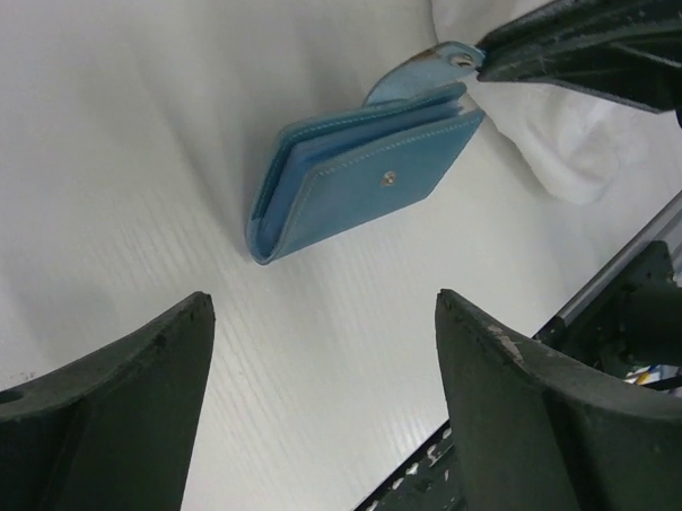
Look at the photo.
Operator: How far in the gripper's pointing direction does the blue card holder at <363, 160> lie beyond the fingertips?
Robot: approximately 60 mm
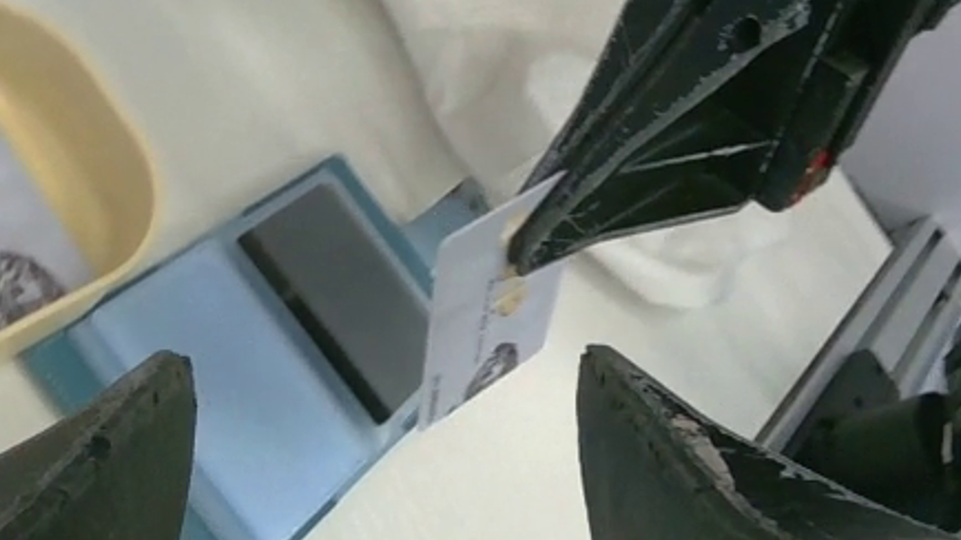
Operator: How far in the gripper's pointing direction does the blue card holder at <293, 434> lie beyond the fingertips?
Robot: approximately 77 mm
